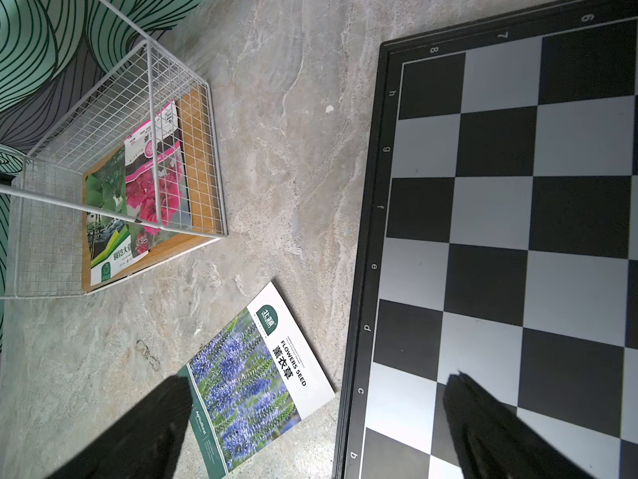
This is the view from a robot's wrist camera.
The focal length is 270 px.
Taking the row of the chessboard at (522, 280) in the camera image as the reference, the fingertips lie below it.
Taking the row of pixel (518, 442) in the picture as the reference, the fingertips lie above it.
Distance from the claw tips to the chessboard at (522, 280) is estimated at 0.136 m.
